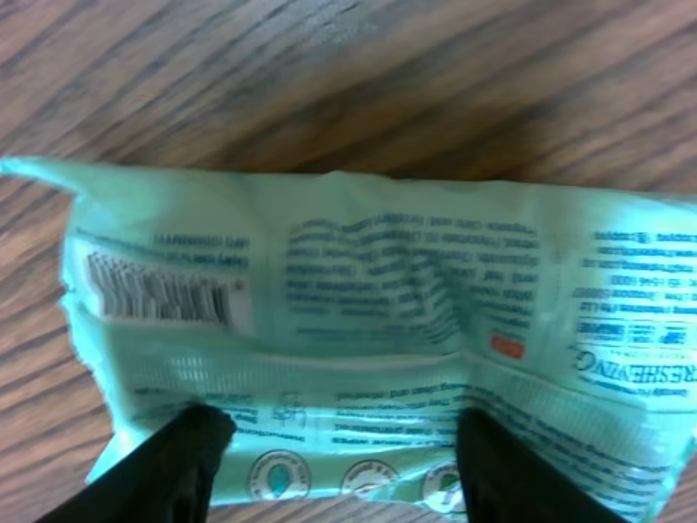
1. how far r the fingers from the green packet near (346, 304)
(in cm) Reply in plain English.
Straight-line range from the fingertips to the green packet near (346, 304): 3.1 centimeters.
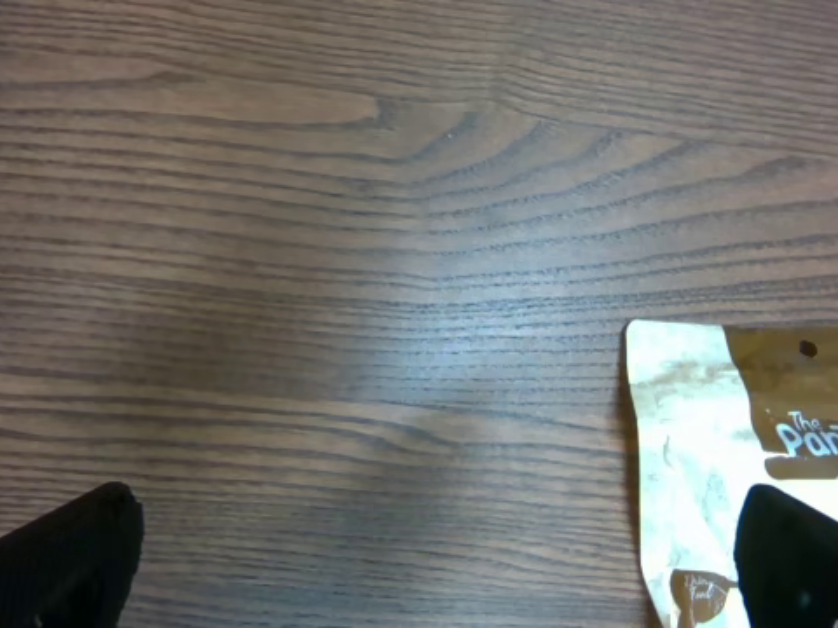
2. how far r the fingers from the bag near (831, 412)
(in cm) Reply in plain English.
Straight-line range from the fingertips to the bag near (831, 412): 20.9 centimeters.
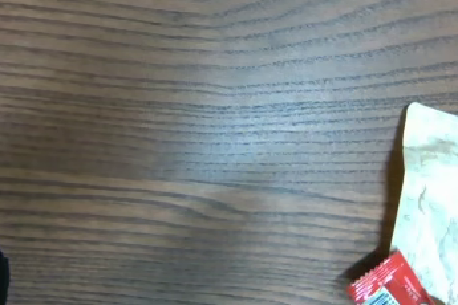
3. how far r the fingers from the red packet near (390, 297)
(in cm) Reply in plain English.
Straight-line range from the fingertips to the red packet near (390, 297): 15.2 centimeters.
